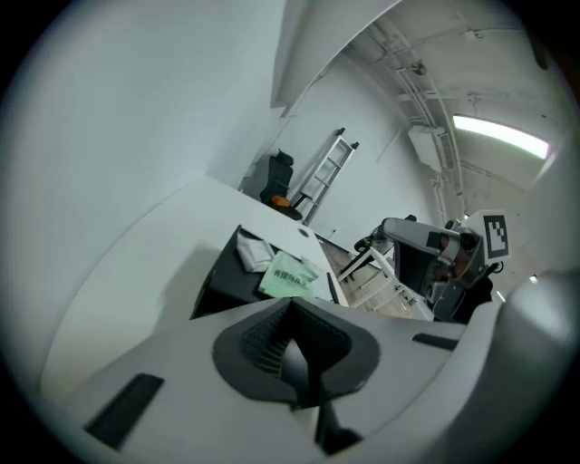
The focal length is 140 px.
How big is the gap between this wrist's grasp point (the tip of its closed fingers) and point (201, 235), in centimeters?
27.6

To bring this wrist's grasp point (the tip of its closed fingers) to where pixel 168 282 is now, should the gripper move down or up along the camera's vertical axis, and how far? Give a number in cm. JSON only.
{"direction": "down", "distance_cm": 2.8}

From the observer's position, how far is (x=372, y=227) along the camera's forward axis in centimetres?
321.6

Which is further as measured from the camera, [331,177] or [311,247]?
[331,177]

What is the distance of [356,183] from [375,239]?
1.153 m

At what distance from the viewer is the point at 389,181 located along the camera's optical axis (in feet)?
8.452

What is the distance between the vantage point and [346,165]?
2267 millimetres

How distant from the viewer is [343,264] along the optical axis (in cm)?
289.7

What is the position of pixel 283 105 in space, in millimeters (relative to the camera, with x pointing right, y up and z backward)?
(-76, 1277, -1108)

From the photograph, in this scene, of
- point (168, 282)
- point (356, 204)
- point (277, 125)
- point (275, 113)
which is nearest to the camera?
point (168, 282)

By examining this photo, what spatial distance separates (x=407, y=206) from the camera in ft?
9.998

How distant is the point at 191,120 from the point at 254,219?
0.349 metres

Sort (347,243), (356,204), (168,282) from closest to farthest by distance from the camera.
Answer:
(168,282) → (356,204) → (347,243)

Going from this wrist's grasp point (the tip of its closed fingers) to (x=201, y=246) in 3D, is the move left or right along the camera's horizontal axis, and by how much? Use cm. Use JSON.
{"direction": "left", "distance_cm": 19.7}

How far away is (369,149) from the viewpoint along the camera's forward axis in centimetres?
214.0

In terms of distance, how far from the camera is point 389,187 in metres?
2.651

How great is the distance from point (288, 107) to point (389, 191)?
279.3 cm

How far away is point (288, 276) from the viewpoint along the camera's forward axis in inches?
8.71

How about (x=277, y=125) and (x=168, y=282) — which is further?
(x=277, y=125)

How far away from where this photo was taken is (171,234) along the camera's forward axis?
9.03 inches

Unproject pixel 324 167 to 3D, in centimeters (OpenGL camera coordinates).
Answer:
(59.1, 109.8, -220.8)

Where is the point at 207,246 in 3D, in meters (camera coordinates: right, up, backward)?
(-0.181, -0.034, -0.272)

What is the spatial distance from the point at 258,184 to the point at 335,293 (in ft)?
7.213

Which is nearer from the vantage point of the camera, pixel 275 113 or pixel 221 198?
pixel 221 198

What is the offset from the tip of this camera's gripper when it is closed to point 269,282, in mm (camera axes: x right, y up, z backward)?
(-40, -26, -90)

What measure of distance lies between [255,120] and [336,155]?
1724 mm

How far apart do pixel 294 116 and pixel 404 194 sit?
3.151 meters
